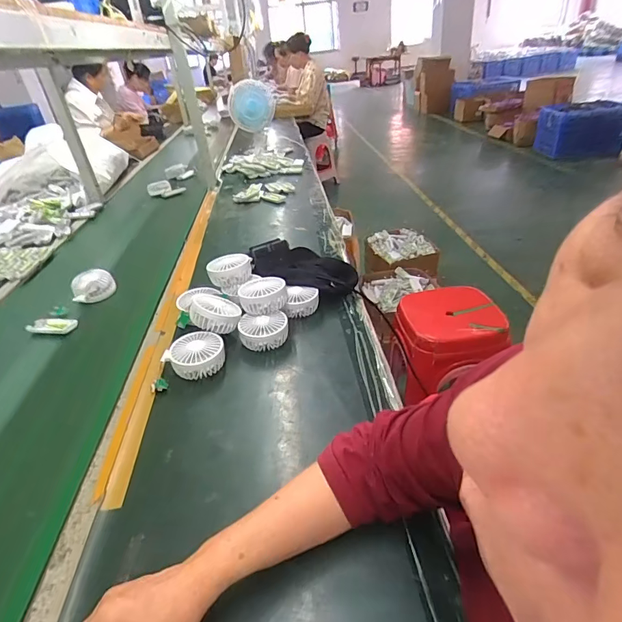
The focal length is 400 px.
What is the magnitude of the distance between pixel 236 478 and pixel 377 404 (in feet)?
0.73

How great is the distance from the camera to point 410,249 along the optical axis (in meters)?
1.86

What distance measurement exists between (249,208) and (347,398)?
2.849 feet

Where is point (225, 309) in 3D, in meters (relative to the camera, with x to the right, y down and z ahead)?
(-0.149, -0.002, 0.699)

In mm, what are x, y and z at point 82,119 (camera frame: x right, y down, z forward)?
(-1304, -1090, 2290)

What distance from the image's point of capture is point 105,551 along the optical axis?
43.7 cm

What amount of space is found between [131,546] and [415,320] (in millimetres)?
890

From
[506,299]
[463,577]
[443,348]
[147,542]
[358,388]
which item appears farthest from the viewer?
[506,299]

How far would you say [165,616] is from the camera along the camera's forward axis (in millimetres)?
320

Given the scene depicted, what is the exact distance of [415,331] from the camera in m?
1.12

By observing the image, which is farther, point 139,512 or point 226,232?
point 226,232

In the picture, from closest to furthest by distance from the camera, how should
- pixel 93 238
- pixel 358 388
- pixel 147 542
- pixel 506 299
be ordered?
1. pixel 147 542
2. pixel 358 388
3. pixel 93 238
4. pixel 506 299

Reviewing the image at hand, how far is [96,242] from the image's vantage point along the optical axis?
141.1 centimetres

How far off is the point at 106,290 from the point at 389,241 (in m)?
1.37

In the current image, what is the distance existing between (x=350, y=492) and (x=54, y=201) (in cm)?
144.5

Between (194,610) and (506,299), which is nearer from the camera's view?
(194,610)

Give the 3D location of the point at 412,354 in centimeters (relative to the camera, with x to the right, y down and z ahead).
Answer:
(27.6, 11.8, 109.2)

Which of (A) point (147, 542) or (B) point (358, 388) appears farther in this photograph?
(B) point (358, 388)

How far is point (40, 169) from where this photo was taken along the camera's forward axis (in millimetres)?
1550

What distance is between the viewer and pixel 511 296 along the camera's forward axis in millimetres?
2128

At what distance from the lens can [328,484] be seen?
411mm

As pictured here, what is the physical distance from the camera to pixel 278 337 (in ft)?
2.30

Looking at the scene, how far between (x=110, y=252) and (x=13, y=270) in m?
0.44
